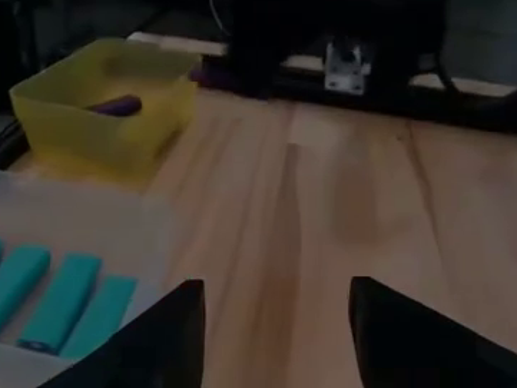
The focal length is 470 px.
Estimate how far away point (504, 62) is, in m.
3.177
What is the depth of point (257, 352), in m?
0.292
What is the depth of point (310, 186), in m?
0.449
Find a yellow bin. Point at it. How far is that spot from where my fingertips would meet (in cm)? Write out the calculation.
Where the fingertips would meet: at (279, 298), depth: about 11.0 cm
Yellow bin: at (108, 148), depth: about 41.1 cm
Ahead = object depth - fingertip depth = 41.1 - 11.0 = 30.1 cm
Right of the fingertips: about -12.4 cm
Down from the fingertips: about -8.1 cm
Distance = sqrt(ahead^2 + right^2 + down^2) = sqrt(30.1^2 + (-12.4)^2 + (-8.1)^2) = 33.5 cm
